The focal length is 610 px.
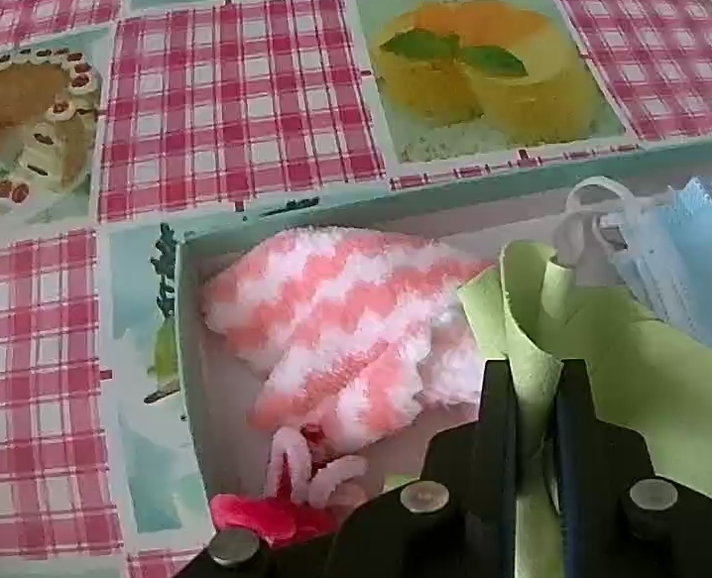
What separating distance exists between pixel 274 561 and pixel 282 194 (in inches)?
6.84

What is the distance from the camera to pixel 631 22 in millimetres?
293

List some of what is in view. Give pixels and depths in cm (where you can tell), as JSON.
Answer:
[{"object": "pink-and-white fluffy cloth", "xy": [331, 315], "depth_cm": 16.8}, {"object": "pink hair tie", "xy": [306, 474]}, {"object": "green cloth", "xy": [668, 385]}]

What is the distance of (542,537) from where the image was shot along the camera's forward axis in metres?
0.105

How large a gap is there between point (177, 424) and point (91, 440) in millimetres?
32

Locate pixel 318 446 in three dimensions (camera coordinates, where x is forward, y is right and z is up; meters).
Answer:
(0.168, -0.012, -0.044)

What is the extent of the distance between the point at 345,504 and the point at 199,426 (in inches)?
1.81

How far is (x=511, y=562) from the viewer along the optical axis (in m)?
0.072

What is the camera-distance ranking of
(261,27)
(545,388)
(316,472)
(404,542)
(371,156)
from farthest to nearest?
(261,27) > (371,156) > (316,472) > (545,388) > (404,542)

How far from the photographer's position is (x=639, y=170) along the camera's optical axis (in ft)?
0.721

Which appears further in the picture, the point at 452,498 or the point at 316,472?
the point at 316,472

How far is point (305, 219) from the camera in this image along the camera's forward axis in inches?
7.79

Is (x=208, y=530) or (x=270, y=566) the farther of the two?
(x=208, y=530)

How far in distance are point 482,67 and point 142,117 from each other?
16.0 cm

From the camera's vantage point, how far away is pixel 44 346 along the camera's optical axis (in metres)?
0.205

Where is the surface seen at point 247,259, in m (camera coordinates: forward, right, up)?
(0.191, -0.035, 0.009)

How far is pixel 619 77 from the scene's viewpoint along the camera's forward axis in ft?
0.899

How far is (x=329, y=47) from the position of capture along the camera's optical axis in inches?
10.72
